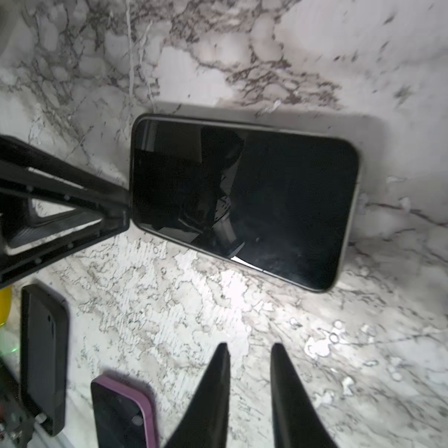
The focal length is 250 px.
Question: From the fingertips, how far forward (along the gripper axis) is the phone at x=244, y=192?
A: 12.0 cm B: 6.6 cm
Answer: B

Question: how do i move the hand so it points straight at the phone at x=244, y=192, left/right and up/down
A: left by 0.2 cm, up by 3.7 cm B: left by 0.2 cm, down by 3.7 cm
Answer: A

